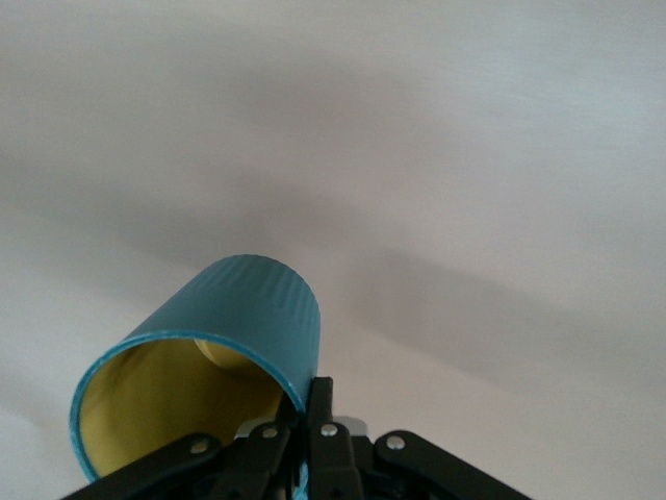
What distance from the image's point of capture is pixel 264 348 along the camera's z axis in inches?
5.34

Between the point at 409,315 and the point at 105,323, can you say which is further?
the point at 105,323

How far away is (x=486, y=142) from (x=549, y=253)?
9.7cm

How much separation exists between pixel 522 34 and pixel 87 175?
347mm

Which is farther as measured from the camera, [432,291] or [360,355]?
[360,355]

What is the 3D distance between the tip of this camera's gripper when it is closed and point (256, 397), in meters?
0.066

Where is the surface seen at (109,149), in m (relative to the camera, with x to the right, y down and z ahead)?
(-0.185, -0.083, 0.327)

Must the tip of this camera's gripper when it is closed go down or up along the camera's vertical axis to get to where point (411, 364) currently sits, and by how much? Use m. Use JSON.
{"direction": "down", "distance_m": 0.040}

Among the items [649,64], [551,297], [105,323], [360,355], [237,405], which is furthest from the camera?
[105,323]

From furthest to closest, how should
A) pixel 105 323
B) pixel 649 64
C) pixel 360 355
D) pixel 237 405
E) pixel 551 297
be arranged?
1. pixel 105 323
2. pixel 360 355
3. pixel 551 297
4. pixel 649 64
5. pixel 237 405

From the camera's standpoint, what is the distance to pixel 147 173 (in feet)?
1.080

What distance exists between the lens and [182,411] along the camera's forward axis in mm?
192

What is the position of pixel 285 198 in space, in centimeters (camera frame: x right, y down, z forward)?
(-3.9, -4.2, 31.7)

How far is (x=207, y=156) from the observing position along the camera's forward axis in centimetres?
31.5

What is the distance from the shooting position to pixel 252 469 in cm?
9.5

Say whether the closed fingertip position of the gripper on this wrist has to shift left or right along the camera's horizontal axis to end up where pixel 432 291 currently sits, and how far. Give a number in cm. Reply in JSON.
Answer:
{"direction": "right", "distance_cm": 8.9}

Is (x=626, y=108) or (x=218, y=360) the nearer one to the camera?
(x=218, y=360)

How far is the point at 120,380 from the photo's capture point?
16.6 centimetres

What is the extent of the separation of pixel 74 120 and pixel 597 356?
0.464 meters

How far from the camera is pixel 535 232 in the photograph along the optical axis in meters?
0.293

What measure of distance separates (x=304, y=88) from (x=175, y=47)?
0.323 ft

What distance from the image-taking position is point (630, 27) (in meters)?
0.237

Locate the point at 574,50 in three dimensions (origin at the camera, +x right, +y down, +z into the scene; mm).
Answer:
(148, -124, 246)

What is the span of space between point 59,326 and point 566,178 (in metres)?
0.484

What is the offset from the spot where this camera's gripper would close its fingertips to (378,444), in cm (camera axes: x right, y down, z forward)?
(2.2, -0.7, -5.4)

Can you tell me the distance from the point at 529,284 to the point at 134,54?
34.3cm

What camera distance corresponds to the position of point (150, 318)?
0.146m
